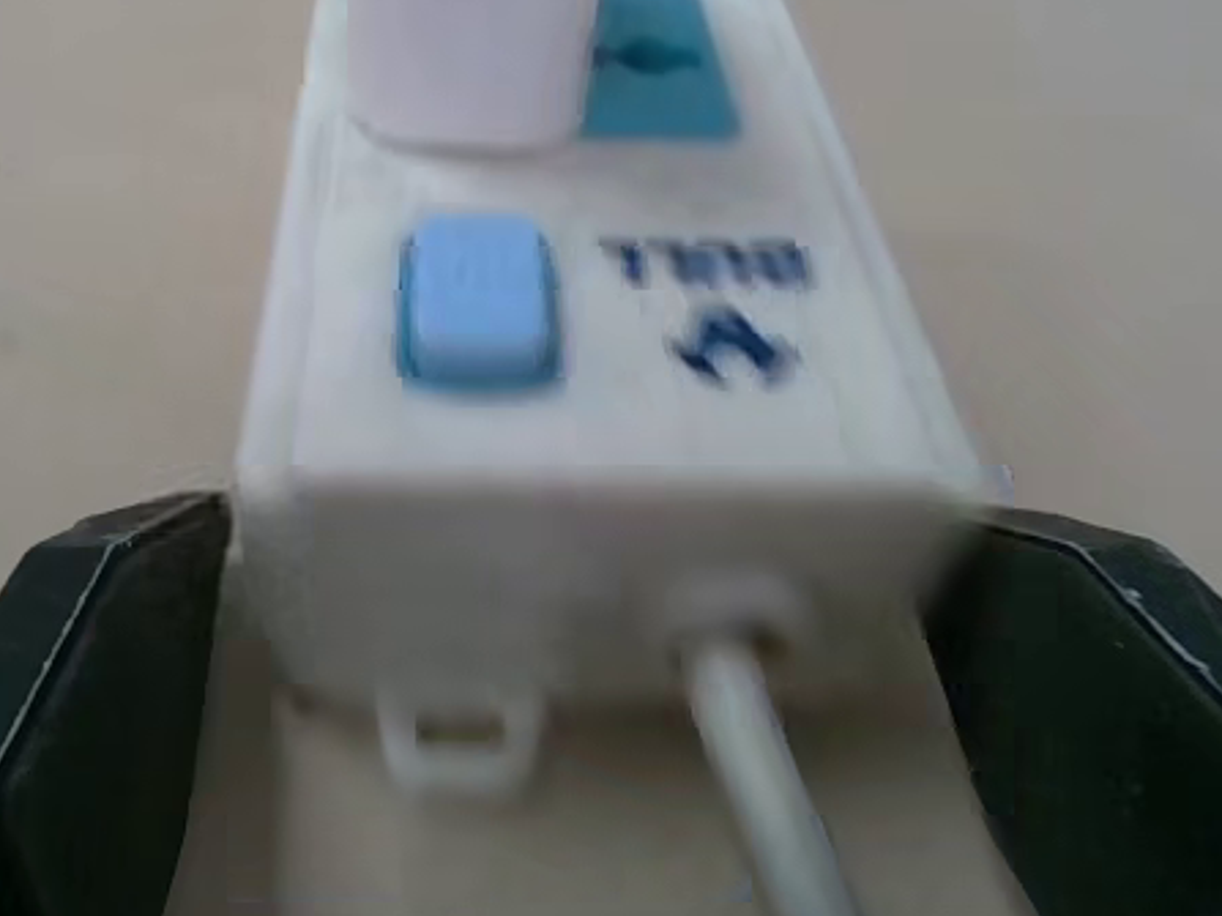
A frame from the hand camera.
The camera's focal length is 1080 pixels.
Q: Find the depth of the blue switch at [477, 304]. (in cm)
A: 9.1 centimeters
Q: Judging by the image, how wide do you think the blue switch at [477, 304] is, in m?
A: 0.014 meters
